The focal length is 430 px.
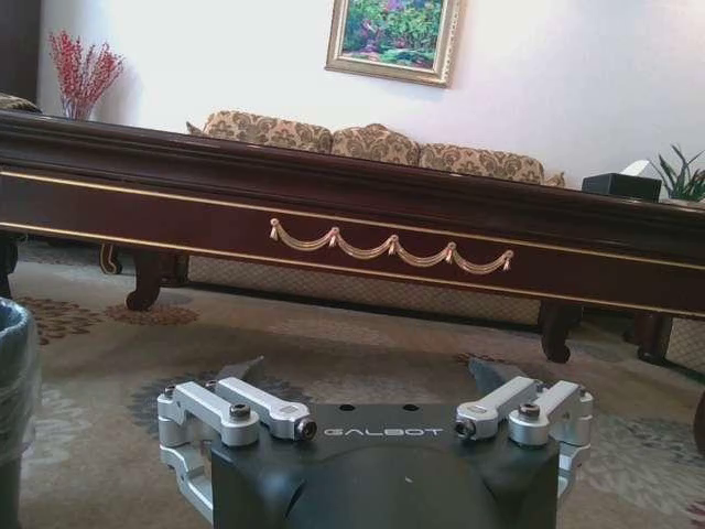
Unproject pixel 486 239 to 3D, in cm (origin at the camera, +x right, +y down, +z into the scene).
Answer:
(25.9, -5.2, 80.3)

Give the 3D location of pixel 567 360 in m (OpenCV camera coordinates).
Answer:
(0.820, 0.348, 1.594)

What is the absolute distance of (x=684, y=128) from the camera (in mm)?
2843

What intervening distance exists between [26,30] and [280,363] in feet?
9.184

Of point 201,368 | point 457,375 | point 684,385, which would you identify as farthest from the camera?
point 684,385

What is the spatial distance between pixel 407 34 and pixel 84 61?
2.005 m

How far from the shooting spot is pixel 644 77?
9.215 feet

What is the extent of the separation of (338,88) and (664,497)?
2.636 m

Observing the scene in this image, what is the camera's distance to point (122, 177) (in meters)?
0.771

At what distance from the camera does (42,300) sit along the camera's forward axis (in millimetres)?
1447

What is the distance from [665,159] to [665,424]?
249.3 centimetres

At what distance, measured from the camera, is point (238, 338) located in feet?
4.366

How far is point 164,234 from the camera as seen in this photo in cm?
78.9

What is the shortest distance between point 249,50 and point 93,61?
96.7cm

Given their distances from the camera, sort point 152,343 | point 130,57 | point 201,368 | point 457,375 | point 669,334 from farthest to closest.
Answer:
point 130,57 → point 669,334 → point 457,375 → point 152,343 → point 201,368

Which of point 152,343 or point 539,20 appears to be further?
point 539,20

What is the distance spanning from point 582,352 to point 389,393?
1129mm

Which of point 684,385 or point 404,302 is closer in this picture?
point 684,385

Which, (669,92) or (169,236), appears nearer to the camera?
(169,236)

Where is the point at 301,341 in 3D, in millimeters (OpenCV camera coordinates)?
(-148, 238, 1395)

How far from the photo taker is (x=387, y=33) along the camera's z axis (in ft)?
8.997

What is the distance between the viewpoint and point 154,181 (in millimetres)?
772

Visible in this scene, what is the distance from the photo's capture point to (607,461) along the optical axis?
848mm
